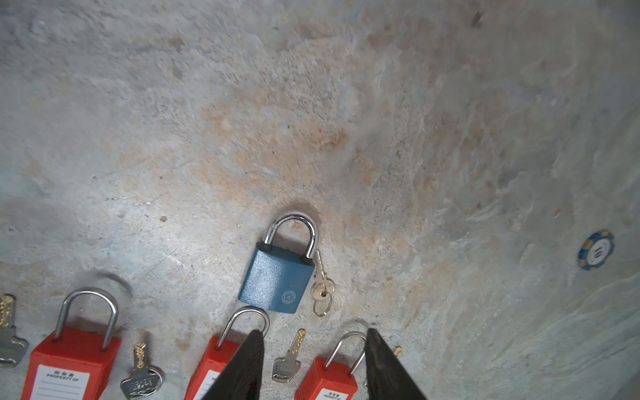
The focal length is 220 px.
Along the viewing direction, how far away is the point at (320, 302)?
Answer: About 18.6 cm.
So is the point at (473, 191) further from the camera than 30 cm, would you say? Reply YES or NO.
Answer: NO.
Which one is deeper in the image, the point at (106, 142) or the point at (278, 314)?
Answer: The point at (278, 314).
